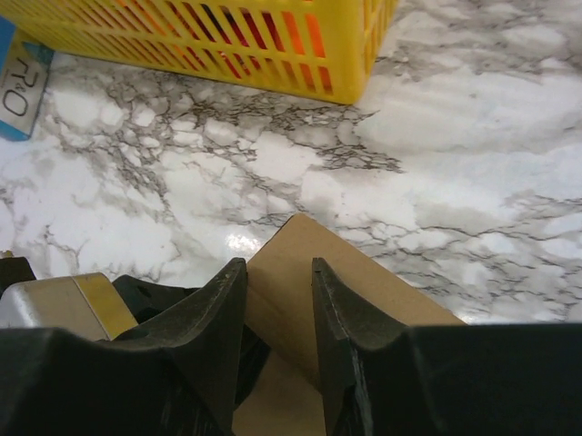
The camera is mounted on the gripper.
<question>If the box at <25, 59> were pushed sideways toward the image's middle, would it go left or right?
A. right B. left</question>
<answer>A</answer>
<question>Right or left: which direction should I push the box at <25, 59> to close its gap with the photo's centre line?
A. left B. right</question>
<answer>B</answer>
